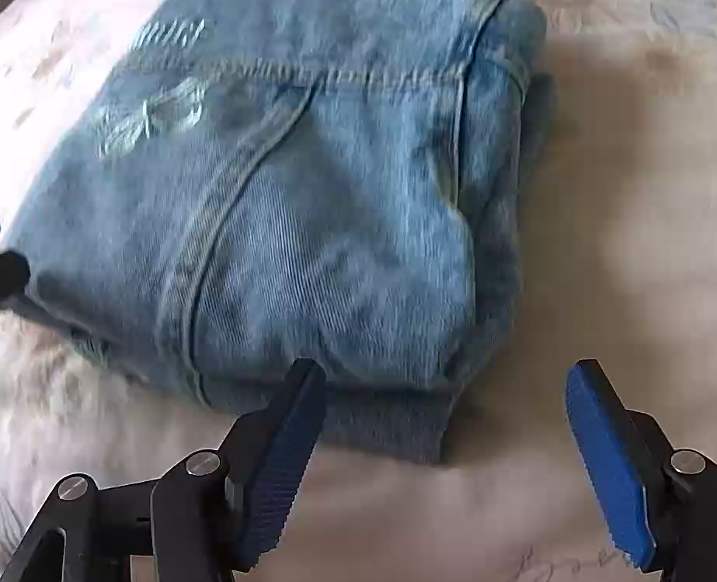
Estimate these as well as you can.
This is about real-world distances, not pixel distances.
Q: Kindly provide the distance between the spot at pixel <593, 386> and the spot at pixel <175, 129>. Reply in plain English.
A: Measured in 3D, the distance from the spot at pixel <593, 386> to the spot at pixel <175, 129> is 20.6 centimeters.
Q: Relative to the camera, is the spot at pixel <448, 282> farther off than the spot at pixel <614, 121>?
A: No.
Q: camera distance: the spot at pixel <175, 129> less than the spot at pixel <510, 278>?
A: No.
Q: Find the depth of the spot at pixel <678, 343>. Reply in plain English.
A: In camera coordinates, the spot at pixel <678, 343> has a depth of 15.9 centimeters.
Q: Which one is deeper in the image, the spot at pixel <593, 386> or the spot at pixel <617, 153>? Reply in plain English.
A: Of the spot at pixel <617, 153> and the spot at pixel <593, 386>, the one farther from the camera is the spot at pixel <617, 153>.
